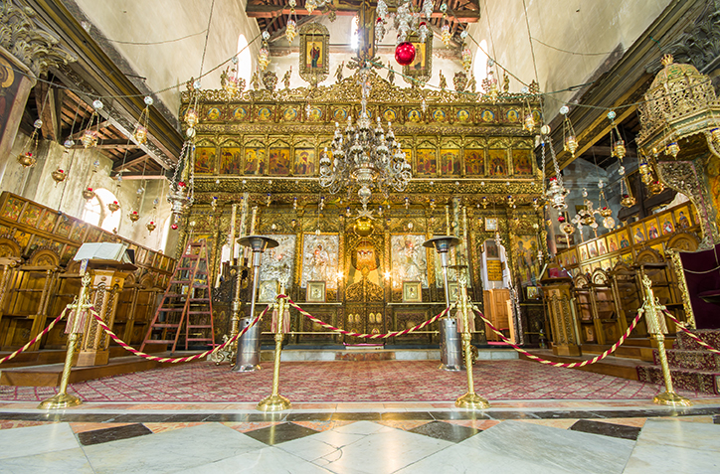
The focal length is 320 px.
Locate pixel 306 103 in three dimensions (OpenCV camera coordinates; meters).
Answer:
(-1.72, -4.31, 10.20)

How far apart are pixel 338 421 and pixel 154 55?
10025 millimetres

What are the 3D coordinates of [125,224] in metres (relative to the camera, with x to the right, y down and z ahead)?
(-9.93, -0.55, 13.38)

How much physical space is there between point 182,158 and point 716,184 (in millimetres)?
12254

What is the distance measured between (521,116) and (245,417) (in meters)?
11.3

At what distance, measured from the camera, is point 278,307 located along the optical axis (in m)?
3.04

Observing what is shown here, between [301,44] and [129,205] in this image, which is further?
[129,205]

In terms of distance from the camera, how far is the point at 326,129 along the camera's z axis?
10.1m

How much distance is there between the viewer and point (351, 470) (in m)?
1.38

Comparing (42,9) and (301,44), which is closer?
(42,9)

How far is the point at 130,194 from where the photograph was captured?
13844 millimetres

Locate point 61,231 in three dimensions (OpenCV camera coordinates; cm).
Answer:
(-686, -14, 725)

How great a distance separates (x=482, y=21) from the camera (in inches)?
553

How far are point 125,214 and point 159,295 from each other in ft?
21.0

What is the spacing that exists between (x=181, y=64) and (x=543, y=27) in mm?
11078

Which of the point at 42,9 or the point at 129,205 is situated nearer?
the point at 42,9

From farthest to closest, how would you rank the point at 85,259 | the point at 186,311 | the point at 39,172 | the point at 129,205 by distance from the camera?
the point at 129,205
the point at 39,172
the point at 186,311
the point at 85,259

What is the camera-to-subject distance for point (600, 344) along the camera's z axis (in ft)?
21.1

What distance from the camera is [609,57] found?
286 inches

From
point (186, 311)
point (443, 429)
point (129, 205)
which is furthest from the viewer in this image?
point (129, 205)

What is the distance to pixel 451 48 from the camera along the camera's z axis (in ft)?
52.8

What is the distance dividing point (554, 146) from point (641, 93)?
116 inches

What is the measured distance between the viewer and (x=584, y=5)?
314 inches
